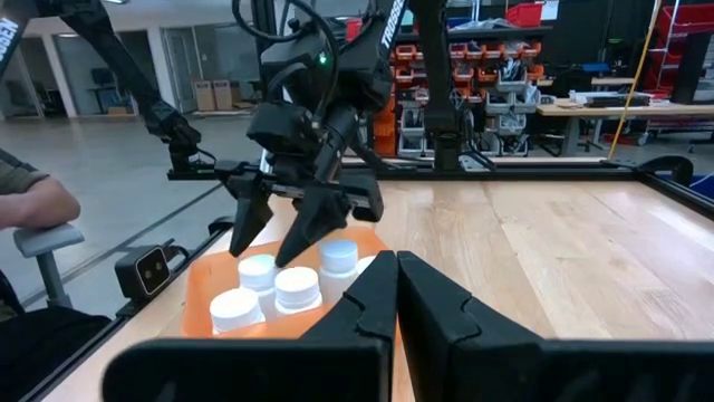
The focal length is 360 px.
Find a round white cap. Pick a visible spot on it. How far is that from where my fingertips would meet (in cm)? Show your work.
Where the fingertips would meet: at (393, 264), depth ≈ 10.9 cm
Round white cap: at (296, 279), depth ≈ 30.6 cm
Forward = object depth - fingertip depth = 30.6 - 10.9 = 19.7 cm
Right of the fingertips ≈ -6.4 cm
Down from the fingertips ≈ 4.7 cm
Total distance = √(forward² + right² + down²) = √(19.7² + (-6.4)² + 4.7²) = 21.2 cm
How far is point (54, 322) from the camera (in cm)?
39.1
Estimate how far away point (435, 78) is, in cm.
65.8
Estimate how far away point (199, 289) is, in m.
0.325
